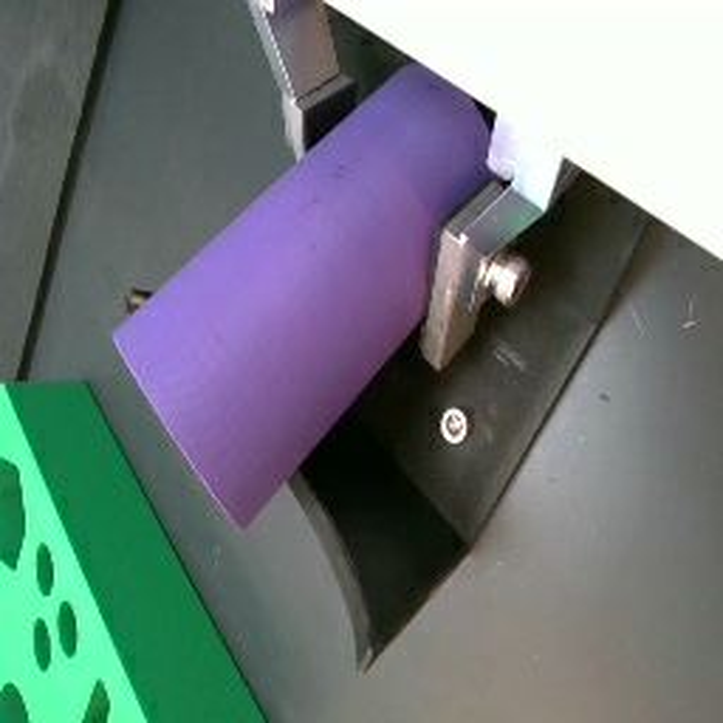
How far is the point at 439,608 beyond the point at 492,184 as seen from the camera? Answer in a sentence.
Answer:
From the viewpoint, the point at 439,608 is farther than the point at 492,184 by approximately 53 mm.
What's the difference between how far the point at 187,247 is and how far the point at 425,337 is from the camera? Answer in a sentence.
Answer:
The offset in depth of the point at 187,247 relative to the point at 425,337 is 113 mm.
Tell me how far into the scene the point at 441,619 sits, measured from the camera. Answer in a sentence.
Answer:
The camera sees the point at 441,619 at a depth of 170 mm.
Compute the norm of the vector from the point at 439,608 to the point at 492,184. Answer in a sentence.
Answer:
The direct distance between the point at 439,608 and the point at 492,184 works out to 119 mm.
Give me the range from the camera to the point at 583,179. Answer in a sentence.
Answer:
The picture puts the point at 583,179 at a depth of 133 mm.
